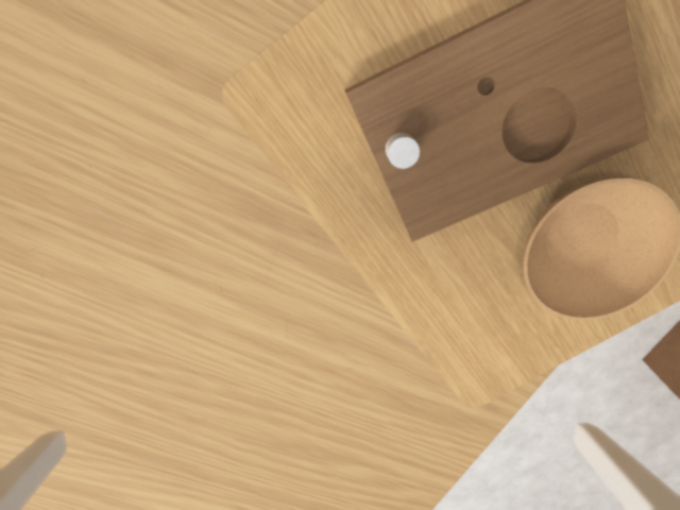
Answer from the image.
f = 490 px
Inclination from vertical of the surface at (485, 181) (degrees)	90 degrees
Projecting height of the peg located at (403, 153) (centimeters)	1.4cm
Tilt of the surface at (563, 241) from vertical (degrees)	90 degrees
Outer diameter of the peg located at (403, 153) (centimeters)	2.0cm
